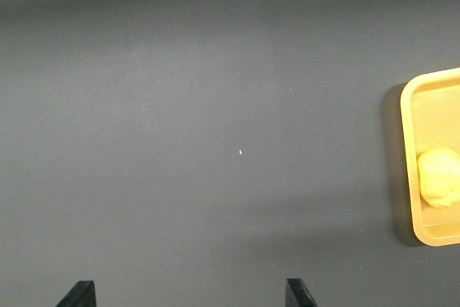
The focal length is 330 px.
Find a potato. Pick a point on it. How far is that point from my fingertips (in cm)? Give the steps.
Where the fingertips would meet: pixel (191, 301), depth ≈ 16.4 cm
Potato: pixel (443, 176), depth ≈ 46.0 cm
Forward = object depth − fingertip depth = 46.0 − 16.4 = 29.6 cm
Right of the fingertips ≈ 34.2 cm
Down from the fingertips ≈ -6.4 cm
Distance = √(forward² + right² + down²) = √(29.6² + 34.2² + (-6.4)²) = 45.7 cm
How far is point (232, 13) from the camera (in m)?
0.496
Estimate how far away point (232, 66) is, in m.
0.506
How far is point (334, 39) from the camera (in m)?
0.493
